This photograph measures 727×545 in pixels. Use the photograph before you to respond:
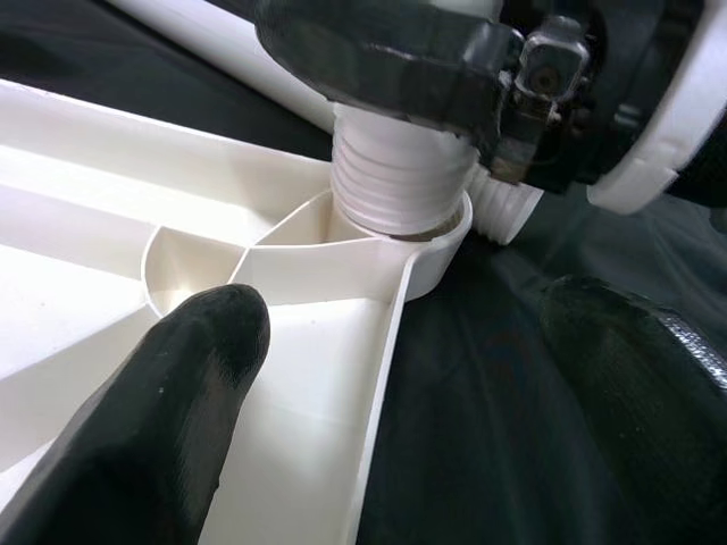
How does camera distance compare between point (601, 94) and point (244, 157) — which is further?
point (244, 157)

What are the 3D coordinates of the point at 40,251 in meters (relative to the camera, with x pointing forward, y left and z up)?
(0.160, 0.113, 0.007)

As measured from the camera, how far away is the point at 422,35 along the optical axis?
0.273ft

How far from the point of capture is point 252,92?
0.24 metres

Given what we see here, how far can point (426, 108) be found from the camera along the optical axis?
3.59 inches

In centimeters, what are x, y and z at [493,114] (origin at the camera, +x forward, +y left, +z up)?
(8.8, -2.4, 3.0)

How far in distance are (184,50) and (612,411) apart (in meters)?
0.27

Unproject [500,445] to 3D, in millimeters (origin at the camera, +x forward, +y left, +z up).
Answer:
(140, -40, -53)

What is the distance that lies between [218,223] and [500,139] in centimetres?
12.8

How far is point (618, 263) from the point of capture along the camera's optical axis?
21.0 cm

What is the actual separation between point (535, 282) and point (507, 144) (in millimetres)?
110

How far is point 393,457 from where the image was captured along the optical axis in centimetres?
13.4

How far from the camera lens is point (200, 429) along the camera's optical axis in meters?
0.07

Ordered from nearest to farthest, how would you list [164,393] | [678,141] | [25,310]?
[164,393] < [678,141] < [25,310]

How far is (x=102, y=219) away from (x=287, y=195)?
6.7 centimetres

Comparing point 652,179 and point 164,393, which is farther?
point 652,179

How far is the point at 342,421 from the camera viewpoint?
13.7 centimetres

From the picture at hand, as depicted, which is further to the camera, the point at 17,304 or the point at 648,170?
the point at 17,304

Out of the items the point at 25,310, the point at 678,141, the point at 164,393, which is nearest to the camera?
the point at 164,393

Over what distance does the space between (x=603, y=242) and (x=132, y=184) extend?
0.697 feet

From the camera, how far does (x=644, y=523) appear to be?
0.07 m

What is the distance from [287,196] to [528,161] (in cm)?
11.2

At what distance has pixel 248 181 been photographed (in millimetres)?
186
